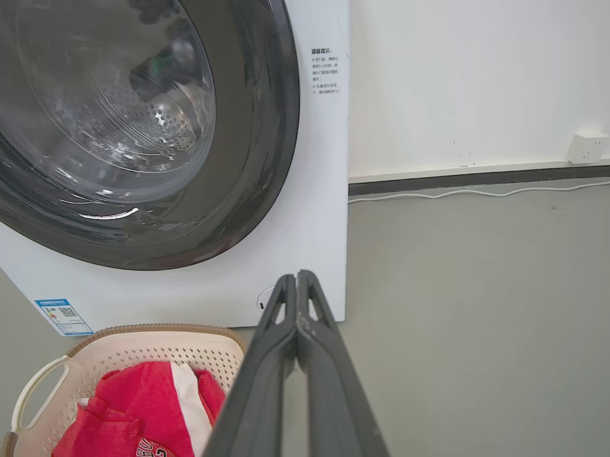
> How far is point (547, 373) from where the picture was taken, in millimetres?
Approximately 476 mm.
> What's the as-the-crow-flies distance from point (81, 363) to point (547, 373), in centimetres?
71.7 cm or so.
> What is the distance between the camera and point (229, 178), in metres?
Its depth is about 0.358 m.
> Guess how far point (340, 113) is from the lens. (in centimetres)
34.8 cm or so.
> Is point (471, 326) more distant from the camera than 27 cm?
Yes.
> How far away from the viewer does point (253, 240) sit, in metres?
Its depth is about 0.448 m.
